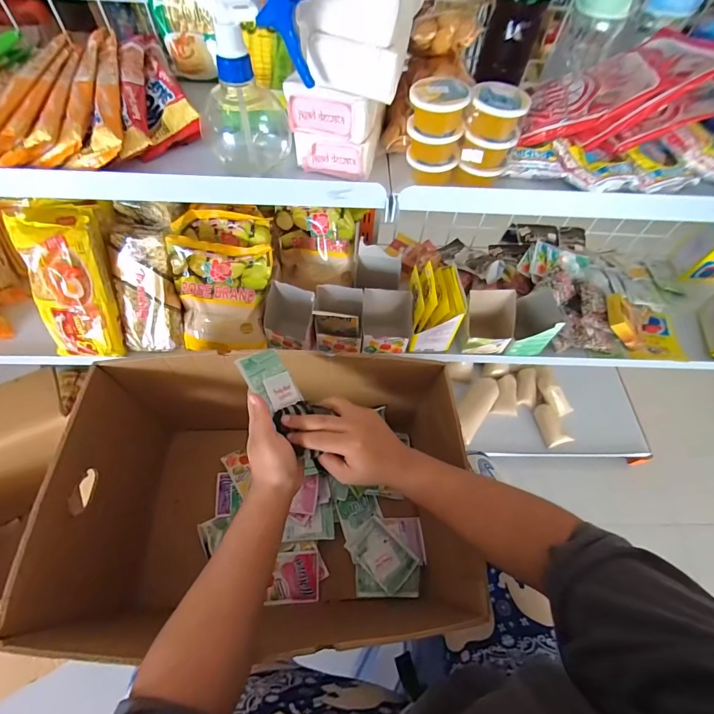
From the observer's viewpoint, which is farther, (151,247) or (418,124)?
(151,247)

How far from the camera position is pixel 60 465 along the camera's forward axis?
0.442 meters

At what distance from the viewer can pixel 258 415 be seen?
400 millimetres

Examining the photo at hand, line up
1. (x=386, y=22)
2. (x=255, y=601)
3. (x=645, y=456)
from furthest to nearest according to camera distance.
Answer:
1. (x=645, y=456)
2. (x=255, y=601)
3. (x=386, y=22)

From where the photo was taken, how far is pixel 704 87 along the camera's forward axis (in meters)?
0.421

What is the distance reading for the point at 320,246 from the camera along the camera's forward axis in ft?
2.298

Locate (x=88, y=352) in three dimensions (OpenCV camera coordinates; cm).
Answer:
(-46.8, -0.9, 64.3)

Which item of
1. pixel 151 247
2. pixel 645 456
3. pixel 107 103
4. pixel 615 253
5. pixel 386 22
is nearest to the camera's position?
pixel 386 22

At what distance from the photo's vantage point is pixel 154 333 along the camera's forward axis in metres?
0.655

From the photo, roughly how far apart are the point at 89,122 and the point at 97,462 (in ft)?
1.379

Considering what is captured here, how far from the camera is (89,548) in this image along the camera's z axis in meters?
0.496

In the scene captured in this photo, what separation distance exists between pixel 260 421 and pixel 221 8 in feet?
1.203

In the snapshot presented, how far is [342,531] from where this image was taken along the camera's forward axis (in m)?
0.655

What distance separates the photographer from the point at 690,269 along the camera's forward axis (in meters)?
0.819

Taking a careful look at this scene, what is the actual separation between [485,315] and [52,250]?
720 millimetres

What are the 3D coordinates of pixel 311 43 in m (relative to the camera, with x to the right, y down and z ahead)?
(-0.040, -0.277, 0.327)

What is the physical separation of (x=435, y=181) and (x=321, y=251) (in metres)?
0.328

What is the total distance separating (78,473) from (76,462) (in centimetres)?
1.5

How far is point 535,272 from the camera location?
2.484 ft

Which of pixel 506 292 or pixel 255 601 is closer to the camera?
pixel 255 601

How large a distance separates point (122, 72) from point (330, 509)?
2.270 ft

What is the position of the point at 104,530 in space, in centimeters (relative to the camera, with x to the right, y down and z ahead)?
(-36.1, 24.9, 52.8)

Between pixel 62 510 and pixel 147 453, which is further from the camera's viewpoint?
pixel 147 453
